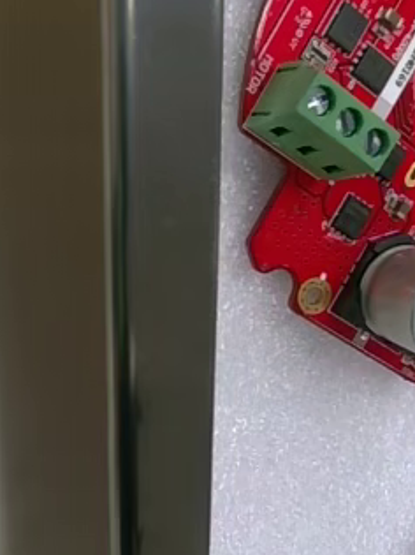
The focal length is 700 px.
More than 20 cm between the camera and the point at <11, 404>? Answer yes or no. No
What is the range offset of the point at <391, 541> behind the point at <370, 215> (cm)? 3.3 cm
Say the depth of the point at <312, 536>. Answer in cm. 15.3 cm
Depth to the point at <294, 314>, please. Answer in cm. 13.5 cm
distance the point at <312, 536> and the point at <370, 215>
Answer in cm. 7.2 cm
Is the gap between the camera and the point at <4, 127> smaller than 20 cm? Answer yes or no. Yes
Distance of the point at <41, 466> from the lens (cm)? 11.4 cm
